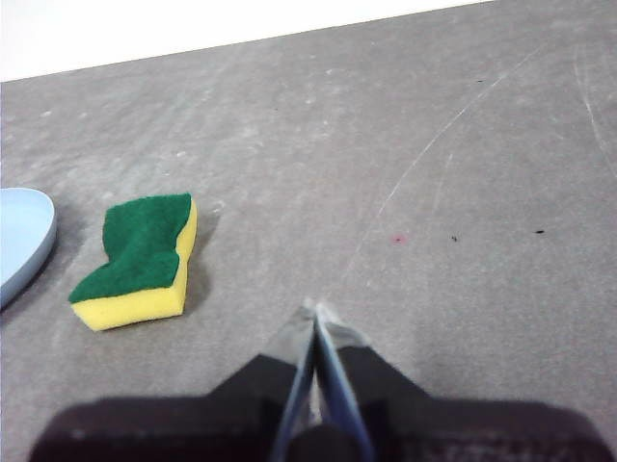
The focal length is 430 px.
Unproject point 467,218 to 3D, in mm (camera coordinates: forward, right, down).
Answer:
(307, 106, -8)

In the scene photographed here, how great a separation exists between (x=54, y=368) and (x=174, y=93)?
43.8 centimetres

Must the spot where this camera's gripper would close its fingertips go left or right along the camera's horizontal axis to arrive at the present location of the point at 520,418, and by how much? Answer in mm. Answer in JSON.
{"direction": "right", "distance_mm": 26}

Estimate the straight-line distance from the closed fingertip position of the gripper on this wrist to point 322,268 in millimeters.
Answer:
163

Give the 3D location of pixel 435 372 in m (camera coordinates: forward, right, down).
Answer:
(0.224, 0.061, 0.073)

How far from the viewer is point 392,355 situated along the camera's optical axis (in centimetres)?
23.5

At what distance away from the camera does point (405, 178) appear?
35.6 cm

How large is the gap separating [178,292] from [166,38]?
2.081ft

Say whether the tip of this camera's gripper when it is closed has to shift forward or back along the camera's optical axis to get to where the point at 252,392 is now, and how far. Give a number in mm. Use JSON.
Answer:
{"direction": "back", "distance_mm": 54}

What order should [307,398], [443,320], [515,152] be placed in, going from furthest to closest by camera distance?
1. [515,152]
2. [443,320]
3. [307,398]

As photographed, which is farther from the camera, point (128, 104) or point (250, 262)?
point (128, 104)

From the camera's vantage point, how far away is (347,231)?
0.320m

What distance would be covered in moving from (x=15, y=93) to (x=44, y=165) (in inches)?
14.55

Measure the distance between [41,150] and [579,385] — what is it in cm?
59.8

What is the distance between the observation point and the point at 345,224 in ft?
1.071

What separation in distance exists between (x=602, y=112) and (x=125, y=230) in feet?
1.315

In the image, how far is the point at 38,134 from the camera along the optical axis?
58.6 cm

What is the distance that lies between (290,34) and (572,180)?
1.821 feet

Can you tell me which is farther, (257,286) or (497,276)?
(257,286)

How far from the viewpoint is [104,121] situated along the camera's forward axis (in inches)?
22.67

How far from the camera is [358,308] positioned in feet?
0.868

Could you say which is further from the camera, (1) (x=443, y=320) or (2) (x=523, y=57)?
(2) (x=523, y=57)

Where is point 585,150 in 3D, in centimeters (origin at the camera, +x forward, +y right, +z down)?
(34.0, 20.9, -6.2)

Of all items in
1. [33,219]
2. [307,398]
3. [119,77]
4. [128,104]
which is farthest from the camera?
[119,77]

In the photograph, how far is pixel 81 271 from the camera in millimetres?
341

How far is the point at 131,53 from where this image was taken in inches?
30.78

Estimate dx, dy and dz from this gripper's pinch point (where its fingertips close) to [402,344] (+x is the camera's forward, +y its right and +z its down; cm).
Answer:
(10.6, 4.8, 3.7)
